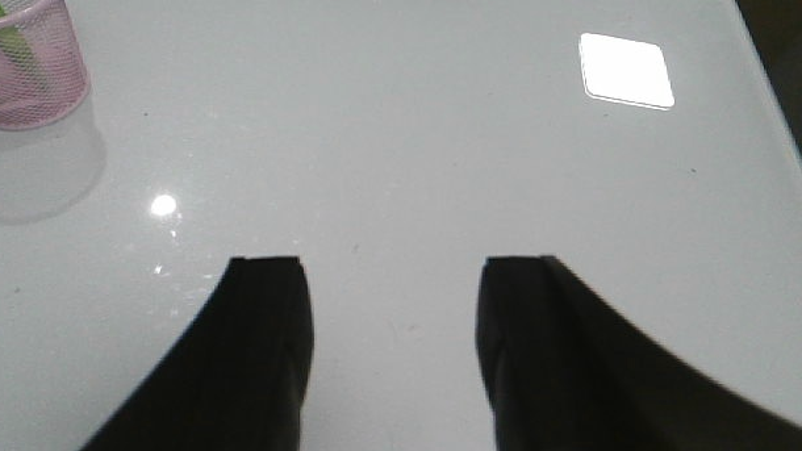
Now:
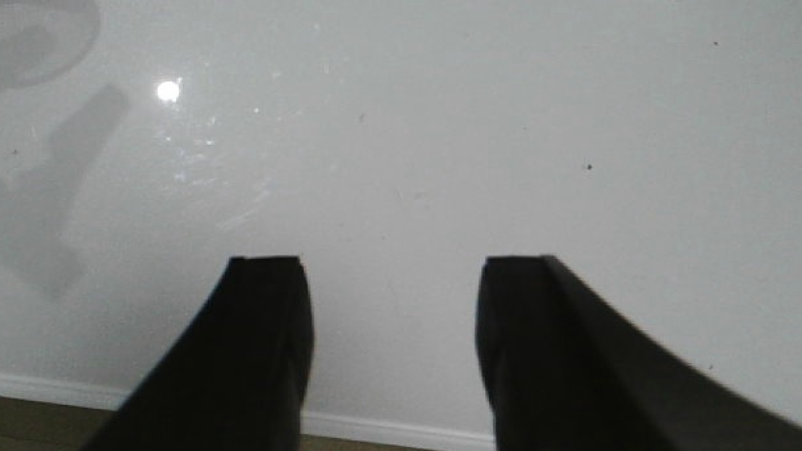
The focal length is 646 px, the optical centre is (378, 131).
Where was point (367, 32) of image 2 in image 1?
[360, 163]
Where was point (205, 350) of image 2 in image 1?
on the gripper
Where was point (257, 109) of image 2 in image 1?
[253, 242]
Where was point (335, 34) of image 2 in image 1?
[330, 166]
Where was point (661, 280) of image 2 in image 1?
hidden
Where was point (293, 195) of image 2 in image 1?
hidden
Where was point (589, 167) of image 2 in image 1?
hidden
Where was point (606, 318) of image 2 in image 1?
on the gripper
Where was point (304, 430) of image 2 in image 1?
out of view
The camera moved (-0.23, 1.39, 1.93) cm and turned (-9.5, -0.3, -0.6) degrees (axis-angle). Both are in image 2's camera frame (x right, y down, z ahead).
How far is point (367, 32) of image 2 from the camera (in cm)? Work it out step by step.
Match in image 1: (360, 163)
Lens distortion: small
With the camera's turn undone = (360, 163) rotated by (9.5, 0.3, 0.6) degrees = (364, 55)
Shift in y = 55 - 32 = 23 px
Pixels from centre = 55 - 131 = -76 px
Depth = (focal length * move down - pixels from centre * move ahead) / shift = (646 * 1.39 - (-76) * 1.93) / 23 = (897.94 - (-146.68)) / 23 = 1044.62 / 23 = 45.4 cm
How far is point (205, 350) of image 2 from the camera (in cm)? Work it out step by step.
Match in image 1: it moves with the camera, so can't triangulate
Depth by eye ≈ 8.3 cm
